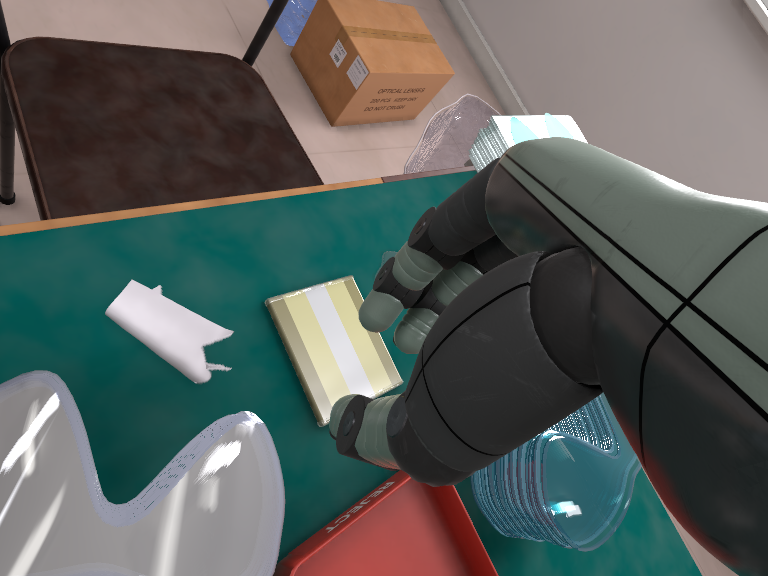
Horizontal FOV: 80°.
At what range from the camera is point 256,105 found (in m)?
0.81

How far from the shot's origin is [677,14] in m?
1.77

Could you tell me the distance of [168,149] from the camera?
0.68m

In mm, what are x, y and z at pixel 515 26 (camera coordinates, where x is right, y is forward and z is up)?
(640, 2225, 1273)

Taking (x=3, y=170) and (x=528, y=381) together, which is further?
(x=3, y=170)

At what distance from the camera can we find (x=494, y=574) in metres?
0.31

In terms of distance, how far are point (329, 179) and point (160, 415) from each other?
128.1cm

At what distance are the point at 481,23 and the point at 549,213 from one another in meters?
2.65

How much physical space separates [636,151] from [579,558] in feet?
6.62

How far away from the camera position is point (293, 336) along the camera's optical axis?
12.81 inches

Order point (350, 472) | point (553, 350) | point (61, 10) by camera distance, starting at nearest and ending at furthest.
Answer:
point (553, 350) < point (350, 472) < point (61, 10)

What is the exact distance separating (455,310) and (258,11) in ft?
6.08

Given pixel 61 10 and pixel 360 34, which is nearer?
pixel 61 10

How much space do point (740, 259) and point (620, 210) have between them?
2.5 centimetres

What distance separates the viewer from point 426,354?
0.363 feet

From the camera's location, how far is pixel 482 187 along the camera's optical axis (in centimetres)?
15.6

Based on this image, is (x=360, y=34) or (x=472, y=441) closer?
(x=472, y=441)

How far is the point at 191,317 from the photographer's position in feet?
0.97

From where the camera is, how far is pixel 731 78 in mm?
1705

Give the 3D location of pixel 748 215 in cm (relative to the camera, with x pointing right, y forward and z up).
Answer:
(5.5, 6.9, 1.1)

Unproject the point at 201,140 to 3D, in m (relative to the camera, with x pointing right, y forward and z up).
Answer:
(-0.286, 0.716, 0.231)

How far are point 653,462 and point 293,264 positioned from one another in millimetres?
312

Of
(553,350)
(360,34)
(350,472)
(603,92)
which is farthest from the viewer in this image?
(603,92)
